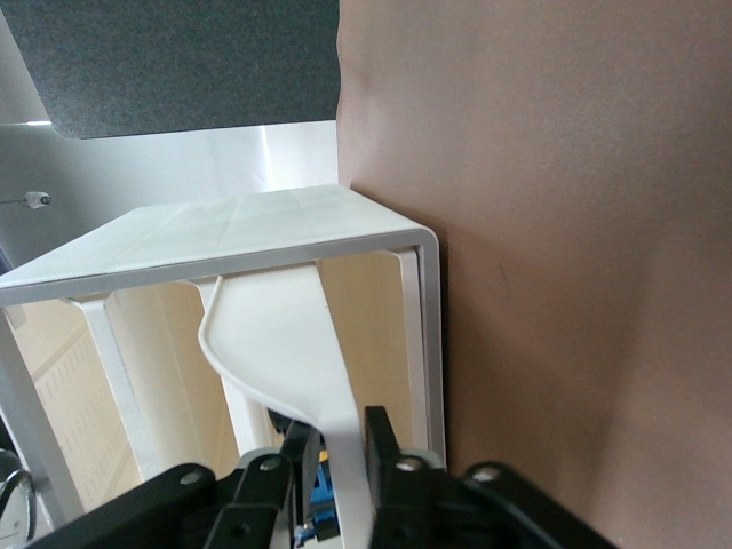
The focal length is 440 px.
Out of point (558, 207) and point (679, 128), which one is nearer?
point (679, 128)

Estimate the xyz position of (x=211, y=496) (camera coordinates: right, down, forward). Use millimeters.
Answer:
(-41, 56, 113)

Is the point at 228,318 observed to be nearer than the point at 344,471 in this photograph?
No

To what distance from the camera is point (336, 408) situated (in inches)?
5.76

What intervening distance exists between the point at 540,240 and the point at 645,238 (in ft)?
0.19

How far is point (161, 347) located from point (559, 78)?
13.12 inches

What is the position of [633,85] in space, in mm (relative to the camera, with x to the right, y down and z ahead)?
(82, -60, 137)

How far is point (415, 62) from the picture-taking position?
321 millimetres

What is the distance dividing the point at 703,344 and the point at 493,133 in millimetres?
141

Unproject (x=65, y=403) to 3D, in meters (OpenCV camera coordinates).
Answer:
(-0.229, 0.093, 0.330)

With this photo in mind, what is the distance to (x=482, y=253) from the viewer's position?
257 millimetres

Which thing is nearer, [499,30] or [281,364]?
[281,364]

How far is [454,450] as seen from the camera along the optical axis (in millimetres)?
347

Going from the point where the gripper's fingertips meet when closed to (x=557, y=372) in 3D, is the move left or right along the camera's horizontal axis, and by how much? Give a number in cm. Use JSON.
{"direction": "right", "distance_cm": 9.4}

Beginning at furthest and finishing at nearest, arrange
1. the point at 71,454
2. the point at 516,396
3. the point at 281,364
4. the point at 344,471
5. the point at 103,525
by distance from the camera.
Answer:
the point at 71,454, the point at 516,396, the point at 281,364, the point at 344,471, the point at 103,525

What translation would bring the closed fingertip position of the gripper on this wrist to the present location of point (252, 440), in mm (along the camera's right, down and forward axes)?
(-70, 48, 136)

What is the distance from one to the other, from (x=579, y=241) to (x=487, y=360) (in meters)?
0.12

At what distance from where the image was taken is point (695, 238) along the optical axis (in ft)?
0.40

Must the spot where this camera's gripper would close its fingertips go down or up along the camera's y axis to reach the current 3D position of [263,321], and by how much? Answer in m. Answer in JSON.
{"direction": "up", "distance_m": 0.042}

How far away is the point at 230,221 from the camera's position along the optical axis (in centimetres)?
38.8

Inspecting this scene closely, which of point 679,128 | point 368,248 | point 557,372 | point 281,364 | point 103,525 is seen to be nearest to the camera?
point 103,525

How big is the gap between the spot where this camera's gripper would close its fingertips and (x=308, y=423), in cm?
2.5

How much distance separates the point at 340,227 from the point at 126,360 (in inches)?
6.53

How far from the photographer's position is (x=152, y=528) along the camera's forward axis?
0.10 meters

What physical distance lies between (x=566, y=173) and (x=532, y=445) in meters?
0.14

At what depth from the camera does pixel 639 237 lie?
0.14 meters

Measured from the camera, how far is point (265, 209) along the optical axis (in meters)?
0.44
